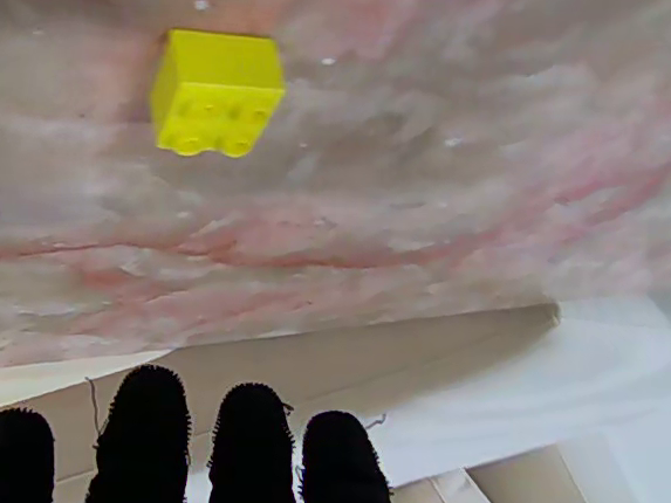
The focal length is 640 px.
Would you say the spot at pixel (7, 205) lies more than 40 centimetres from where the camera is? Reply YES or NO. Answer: NO
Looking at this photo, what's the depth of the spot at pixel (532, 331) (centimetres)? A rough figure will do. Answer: 60 centimetres
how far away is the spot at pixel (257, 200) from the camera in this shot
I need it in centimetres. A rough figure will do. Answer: 29 centimetres
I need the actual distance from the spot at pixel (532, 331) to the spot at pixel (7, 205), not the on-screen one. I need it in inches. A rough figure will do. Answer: 19 inches
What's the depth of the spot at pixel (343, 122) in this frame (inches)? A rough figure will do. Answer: 10 inches
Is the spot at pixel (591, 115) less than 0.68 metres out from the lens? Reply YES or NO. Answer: YES
